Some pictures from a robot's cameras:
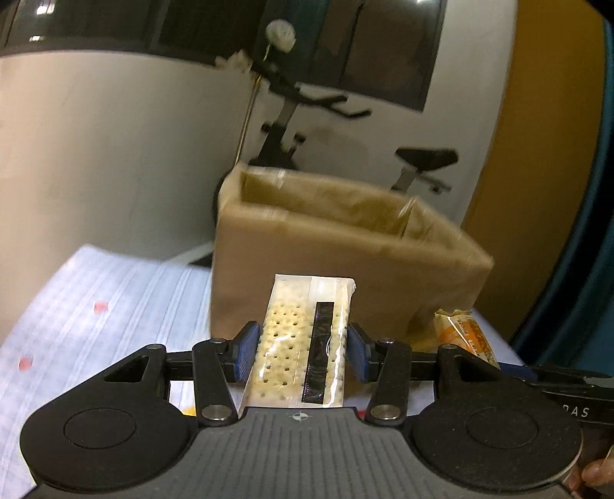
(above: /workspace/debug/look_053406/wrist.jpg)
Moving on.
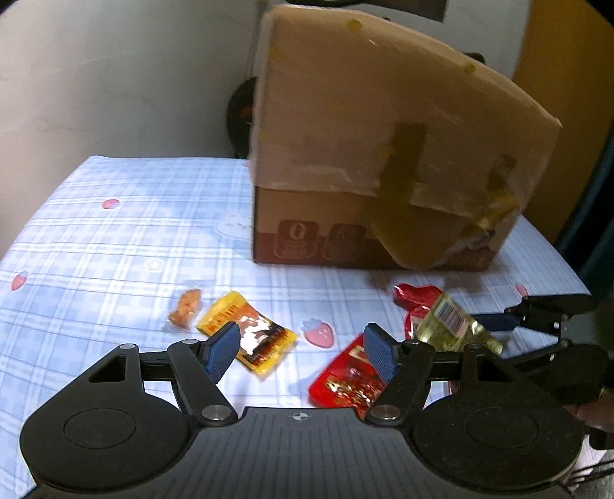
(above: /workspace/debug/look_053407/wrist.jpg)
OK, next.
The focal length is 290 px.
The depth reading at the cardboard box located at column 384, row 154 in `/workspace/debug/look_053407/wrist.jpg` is twenty centimetres.
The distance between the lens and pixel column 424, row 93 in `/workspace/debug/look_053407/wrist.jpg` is seventeen centimetres.
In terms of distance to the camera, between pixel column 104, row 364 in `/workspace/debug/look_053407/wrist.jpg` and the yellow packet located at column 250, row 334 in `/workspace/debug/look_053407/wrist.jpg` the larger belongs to the yellow packet located at column 250, row 334 in `/workspace/debug/look_053407/wrist.jpg`.
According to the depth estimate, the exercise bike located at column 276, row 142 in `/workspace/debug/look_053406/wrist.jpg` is one hundred eighteen centimetres from the camera.
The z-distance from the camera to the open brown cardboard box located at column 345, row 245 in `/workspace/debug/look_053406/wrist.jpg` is twenty-three centimetres.
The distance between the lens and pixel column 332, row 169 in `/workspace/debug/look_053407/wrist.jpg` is twenty-one centimetres.
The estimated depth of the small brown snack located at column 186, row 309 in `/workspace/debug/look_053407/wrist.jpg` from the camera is twenty-one centimetres.
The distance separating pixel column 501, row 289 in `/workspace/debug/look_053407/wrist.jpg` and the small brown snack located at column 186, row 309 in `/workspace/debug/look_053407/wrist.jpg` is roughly thirty-five centimetres.
